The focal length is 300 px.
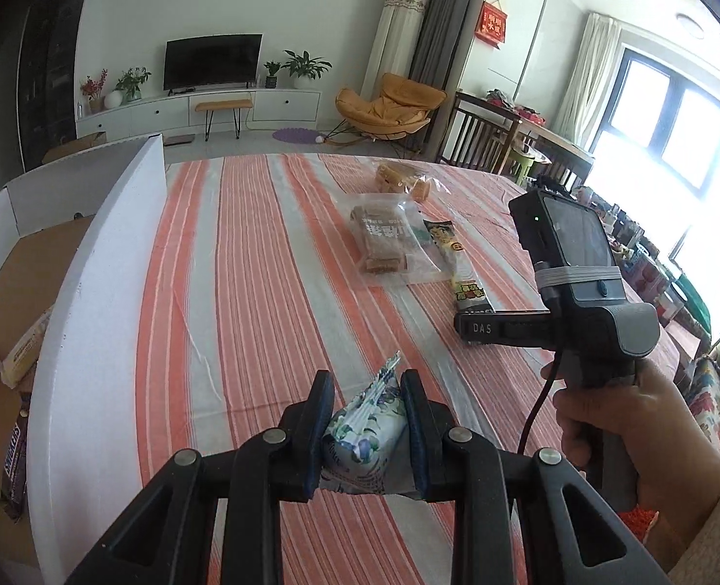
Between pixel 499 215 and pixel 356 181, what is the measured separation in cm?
28.6

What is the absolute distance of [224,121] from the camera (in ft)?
6.915

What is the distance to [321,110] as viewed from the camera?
246.6 cm

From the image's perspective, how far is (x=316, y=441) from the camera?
0.078 meters

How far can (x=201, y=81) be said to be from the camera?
74.55 inches

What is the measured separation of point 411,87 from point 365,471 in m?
2.710

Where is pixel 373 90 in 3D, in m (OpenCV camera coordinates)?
(0.117, -1.889, 2.329)

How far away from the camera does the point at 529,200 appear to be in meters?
0.161

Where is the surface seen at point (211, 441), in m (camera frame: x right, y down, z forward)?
(-0.098, 0.097, 0.161)

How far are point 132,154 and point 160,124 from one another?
251.2 cm

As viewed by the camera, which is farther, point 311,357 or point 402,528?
point 311,357

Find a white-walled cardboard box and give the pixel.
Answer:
(103, 279)

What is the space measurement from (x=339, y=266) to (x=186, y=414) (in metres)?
0.207

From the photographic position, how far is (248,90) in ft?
6.659

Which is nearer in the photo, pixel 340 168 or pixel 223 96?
pixel 340 168

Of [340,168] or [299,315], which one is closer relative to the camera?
[299,315]

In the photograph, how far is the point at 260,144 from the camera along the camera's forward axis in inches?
80.56

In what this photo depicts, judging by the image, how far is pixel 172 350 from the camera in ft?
0.659
